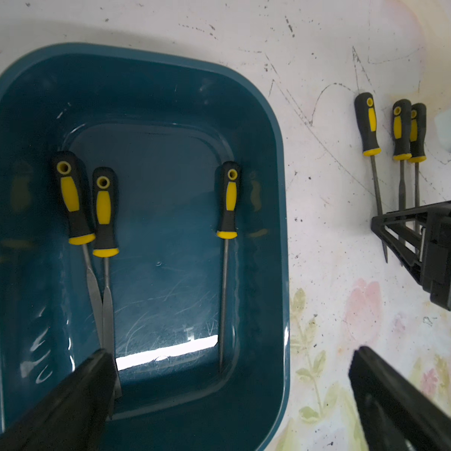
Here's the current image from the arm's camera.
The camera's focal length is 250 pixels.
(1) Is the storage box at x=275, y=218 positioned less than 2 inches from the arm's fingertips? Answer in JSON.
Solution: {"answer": false}
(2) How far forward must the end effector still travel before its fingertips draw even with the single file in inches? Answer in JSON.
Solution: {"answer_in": 5.3}
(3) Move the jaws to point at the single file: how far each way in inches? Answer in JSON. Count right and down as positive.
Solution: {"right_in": -0.1, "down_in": -0.2}
